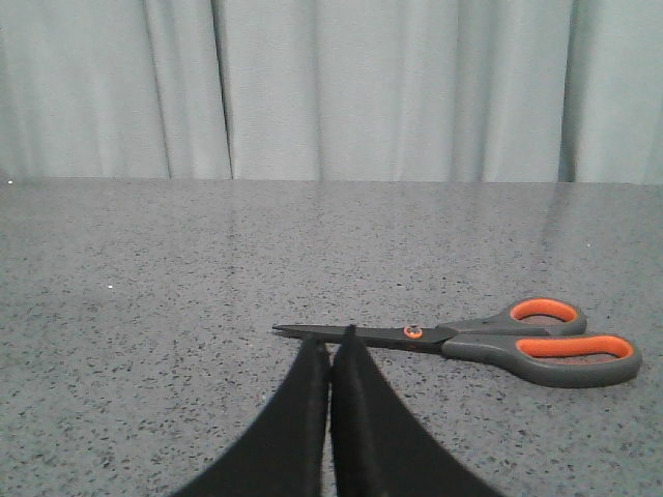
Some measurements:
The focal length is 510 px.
Need depth of the whole scissors seen at (x=487, y=343) from the camera. Spell it out. twenty-eight centimetres
So how far away from us is the spot at pixel (x=450, y=369) in this picture? Spell it out. twenty-eight centimetres
In terms of distance from the camera, does the spot at pixel (x=355, y=22) exceed the spot at pixel (x=301, y=458)? yep
Which has the larger depth value, the spot at pixel (x=585, y=26) or the spot at pixel (x=559, y=325)? the spot at pixel (x=585, y=26)
Please report the distance between the lens and the spot at pixel (x=598, y=267). Spell it out. forty centimetres
what is distance of the spot at pixel (x=257, y=120) to the camera
Spell it out. fifty-eight centimetres
Let me check the distance from the spot at pixel (x=355, y=22) to the whole scissors seen at (x=487, y=343). Spell it out. forty-three centimetres
